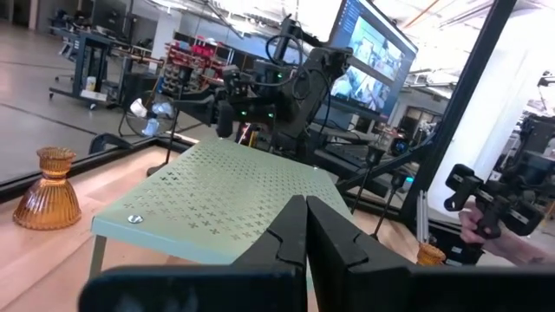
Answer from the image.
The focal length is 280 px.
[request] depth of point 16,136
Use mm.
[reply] 2068 mm
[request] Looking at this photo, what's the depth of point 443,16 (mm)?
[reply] 3773 mm
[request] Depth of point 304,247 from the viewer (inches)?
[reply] 2.6 in
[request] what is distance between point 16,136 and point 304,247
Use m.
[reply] 2.810 m
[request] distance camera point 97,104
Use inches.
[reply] 125.0 in
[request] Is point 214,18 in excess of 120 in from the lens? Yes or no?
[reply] yes
